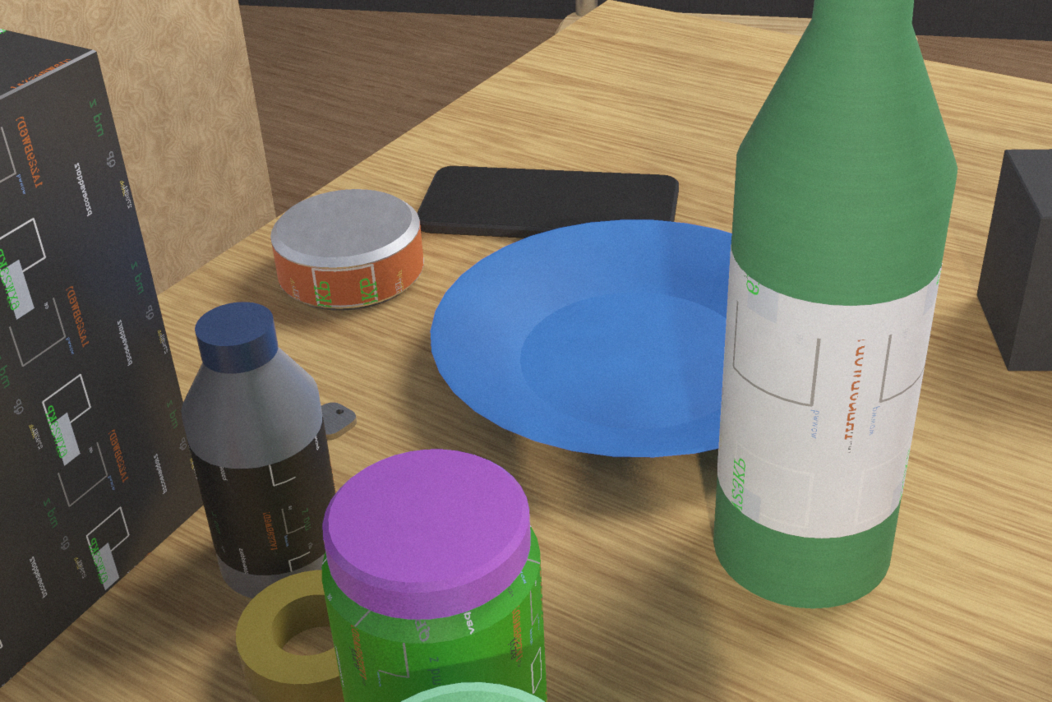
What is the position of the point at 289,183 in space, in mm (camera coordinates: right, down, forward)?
(-418, -296, 2295)

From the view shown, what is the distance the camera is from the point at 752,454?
0.503 meters

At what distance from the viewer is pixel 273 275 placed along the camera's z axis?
76.2 cm

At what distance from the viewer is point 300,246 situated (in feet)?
2.360

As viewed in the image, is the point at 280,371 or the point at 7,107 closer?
the point at 7,107

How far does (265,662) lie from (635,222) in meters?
0.355

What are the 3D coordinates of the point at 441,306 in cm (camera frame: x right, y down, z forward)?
(-4.4, -2.4, 68.4)

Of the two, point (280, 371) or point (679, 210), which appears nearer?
point (280, 371)

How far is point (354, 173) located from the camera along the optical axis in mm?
861

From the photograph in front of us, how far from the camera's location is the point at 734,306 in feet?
1.584

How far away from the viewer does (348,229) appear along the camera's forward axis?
2.401ft

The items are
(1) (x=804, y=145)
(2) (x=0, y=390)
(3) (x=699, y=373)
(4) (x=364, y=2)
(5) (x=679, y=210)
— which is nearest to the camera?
(1) (x=804, y=145)

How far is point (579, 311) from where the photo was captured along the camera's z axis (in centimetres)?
71.1

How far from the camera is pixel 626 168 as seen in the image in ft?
2.796

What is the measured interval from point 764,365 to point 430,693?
18.4 cm

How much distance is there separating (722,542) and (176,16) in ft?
4.991

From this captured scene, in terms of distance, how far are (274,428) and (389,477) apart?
0.373 feet
